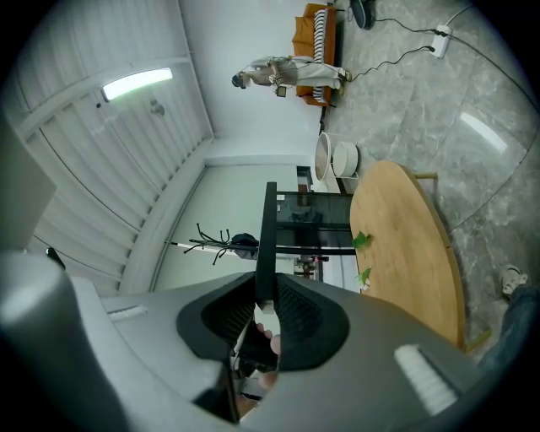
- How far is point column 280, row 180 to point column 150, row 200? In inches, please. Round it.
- approx. 90 inches
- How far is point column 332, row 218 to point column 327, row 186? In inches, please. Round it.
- approx. 38 inches
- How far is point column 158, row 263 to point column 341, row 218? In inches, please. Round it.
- approx. 97 inches
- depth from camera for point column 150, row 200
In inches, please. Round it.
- approx. 67 inches
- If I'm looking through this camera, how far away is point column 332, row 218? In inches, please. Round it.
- approx. 40 inches
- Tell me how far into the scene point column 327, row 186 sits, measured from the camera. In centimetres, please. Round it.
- approx. 180 centimetres
